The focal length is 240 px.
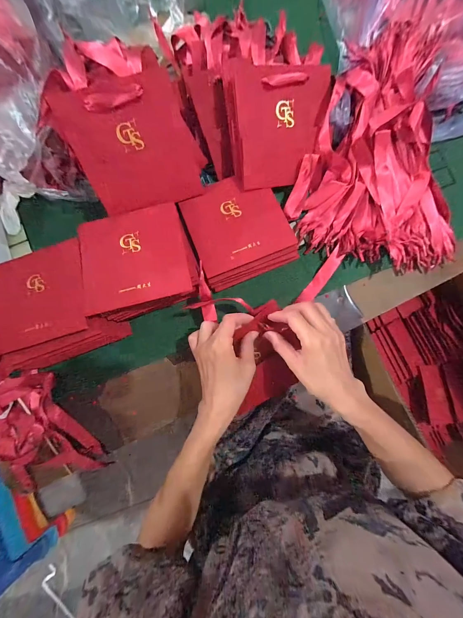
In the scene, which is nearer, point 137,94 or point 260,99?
point 137,94

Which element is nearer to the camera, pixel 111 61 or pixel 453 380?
pixel 111 61

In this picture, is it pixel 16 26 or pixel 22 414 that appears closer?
pixel 16 26

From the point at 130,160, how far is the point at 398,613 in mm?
522

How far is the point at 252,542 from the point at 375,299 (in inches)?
13.84

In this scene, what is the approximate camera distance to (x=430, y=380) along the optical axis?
2.073 feet

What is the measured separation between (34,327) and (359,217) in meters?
0.484

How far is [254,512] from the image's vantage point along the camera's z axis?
12.23 inches

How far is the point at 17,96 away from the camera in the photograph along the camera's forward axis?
265 mm

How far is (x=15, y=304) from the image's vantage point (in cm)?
32.9

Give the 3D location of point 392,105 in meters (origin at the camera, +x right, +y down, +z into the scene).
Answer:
(0.218, -0.276, 0.328)

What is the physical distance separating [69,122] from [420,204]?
1.536 ft

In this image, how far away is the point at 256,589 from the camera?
0.218 meters

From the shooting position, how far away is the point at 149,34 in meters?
0.390

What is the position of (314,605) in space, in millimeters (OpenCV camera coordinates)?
(65, 234, 191)

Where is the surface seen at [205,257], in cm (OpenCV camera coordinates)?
(-3.7, -7.3, 34.0)

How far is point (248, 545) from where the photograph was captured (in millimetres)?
262

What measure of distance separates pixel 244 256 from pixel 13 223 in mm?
386

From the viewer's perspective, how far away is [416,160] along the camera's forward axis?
0.341 m

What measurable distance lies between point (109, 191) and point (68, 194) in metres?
0.113

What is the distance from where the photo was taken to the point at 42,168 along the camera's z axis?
1.208ft

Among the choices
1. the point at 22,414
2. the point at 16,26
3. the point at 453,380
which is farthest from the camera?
the point at 453,380

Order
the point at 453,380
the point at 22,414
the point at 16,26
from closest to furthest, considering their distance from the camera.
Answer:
the point at 16,26 < the point at 22,414 < the point at 453,380
